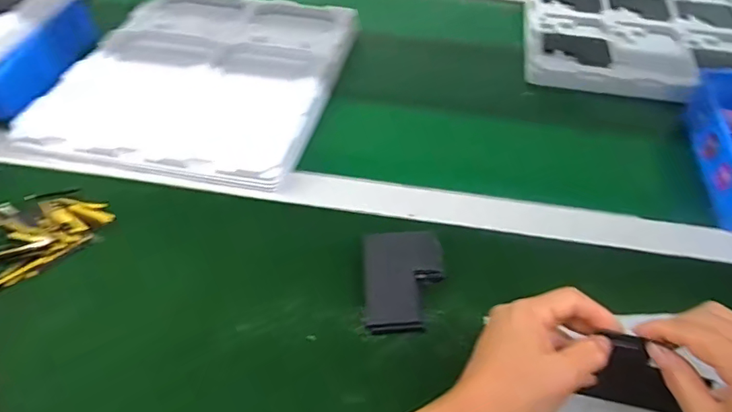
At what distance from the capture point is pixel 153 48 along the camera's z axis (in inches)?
24.66

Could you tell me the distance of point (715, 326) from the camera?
0.998 ft

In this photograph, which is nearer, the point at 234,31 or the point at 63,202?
the point at 63,202

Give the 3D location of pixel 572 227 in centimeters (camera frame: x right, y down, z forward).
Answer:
(20.8, 2.2, 48.6)

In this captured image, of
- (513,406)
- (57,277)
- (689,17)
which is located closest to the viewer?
(513,406)

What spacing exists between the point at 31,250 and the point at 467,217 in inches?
15.26

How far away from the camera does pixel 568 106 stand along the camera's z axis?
0.643 m

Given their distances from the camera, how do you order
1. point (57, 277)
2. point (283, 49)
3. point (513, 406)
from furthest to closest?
point (283, 49), point (57, 277), point (513, 406)

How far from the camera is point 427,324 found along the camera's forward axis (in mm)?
413

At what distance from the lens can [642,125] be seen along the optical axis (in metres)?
0.636

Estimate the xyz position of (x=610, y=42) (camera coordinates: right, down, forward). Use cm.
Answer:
(34.4, -22.9, 66.6)

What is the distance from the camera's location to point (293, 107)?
561 millimetres

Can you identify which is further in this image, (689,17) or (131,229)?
(689,17)

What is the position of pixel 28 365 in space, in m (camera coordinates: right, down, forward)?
(-0.242, 0.115, 0.400)

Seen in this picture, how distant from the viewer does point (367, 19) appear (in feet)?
2.472

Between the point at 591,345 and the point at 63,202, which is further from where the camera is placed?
the point at 63,202

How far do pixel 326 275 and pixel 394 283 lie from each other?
0.060m

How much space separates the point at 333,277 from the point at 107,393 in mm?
181

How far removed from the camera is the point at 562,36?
676 millimetres

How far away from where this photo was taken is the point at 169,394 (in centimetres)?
39.1

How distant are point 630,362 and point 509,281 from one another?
0.129 m

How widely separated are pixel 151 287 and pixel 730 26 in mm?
872

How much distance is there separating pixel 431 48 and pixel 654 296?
431 millimetres
